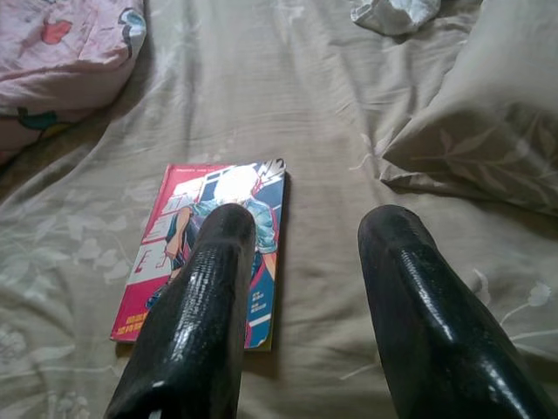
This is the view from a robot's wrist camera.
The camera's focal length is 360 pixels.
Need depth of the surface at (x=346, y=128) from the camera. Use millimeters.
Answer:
433 millimeters
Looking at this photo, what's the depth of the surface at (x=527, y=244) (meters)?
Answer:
0.323 meters
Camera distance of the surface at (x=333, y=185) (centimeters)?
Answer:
38.9 centimeters
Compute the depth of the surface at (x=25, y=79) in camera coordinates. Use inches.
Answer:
17.1 inches
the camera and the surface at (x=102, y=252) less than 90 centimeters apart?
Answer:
Yes
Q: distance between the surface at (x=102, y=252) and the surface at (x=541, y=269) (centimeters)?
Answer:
43.0 centimeters
